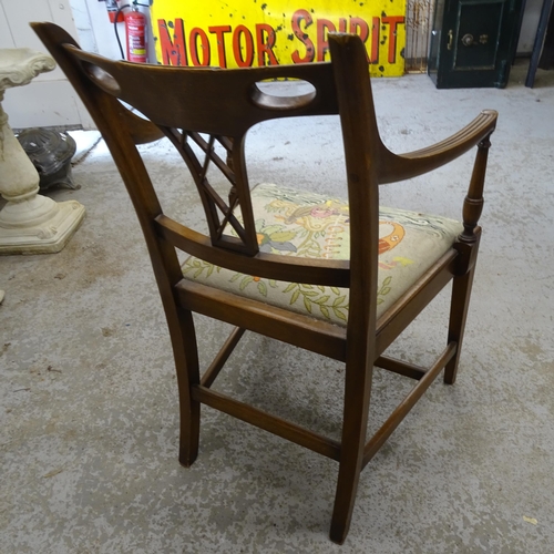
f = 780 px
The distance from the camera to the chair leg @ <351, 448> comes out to 5 feet.
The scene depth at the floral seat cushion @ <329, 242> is 5 feet.
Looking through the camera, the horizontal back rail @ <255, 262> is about 5 feet away.
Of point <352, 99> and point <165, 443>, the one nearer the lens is point <352, 99>.
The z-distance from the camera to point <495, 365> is 7 feet.
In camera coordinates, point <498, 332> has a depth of 7 feet.
